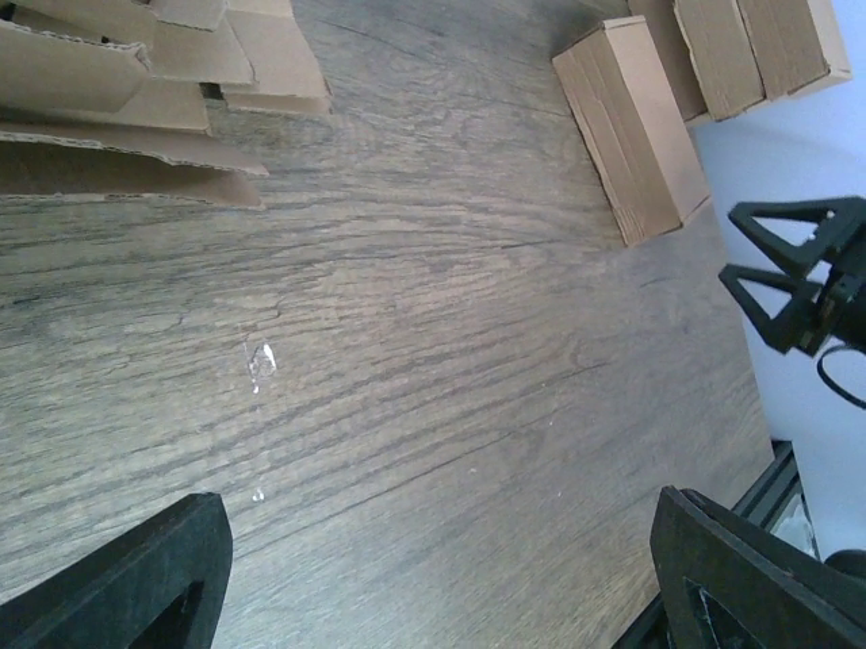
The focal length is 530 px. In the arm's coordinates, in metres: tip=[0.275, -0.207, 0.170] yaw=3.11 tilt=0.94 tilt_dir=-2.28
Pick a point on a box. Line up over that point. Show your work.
Box: pixel (612, 73)
Spot straight below the gripper: (180, 489)
Error right in the picture: about 0.290 m
Error up in the picture: about 0.324 m
Picture right, in the arm's axes = (cos(yaw), sin(yaw)) = (cos(3.11), sin(3.11)) = (-1.000, 0.032)
Picture up, in the arm's axes = (-sin(yaw), cos(yaw)) = (-0.032, -1.000)
Move = error right * picture right + error up * picture up = 0.290 * (-1.000, 0.032) + 0.324 * (-0.032, -1.000) = (-0.300, -0.315) m
New position = tip + move = (0.275, -0.207) + (-0.300, -0.315) = (-0.025, -0.522) m
Length of the move = sqrt((-0.300)^2 + (-0.315)^2) = 0.435 m
Lined up to begin with (within 0.02 m)? 0.435 >= 0.02, so no
